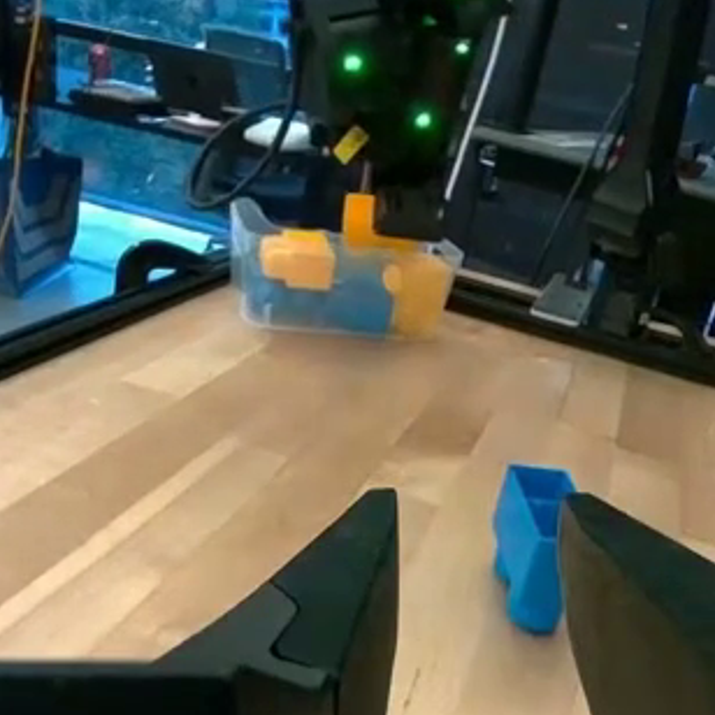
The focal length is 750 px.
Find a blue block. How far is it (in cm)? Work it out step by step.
Location: (532, 542)
Edges: (520, 630), (538, 464)
Size in pixels = √((538 - 520)² + (630 - 464)²) = 167 px
Real size ≈ 8.2 cm
Depth = focal length · real size / size in pixels = 750 · 8.2 / 167 = 36.8 cm
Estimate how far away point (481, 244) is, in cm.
126.7
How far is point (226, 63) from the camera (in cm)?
228.0
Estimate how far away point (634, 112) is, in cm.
66.0
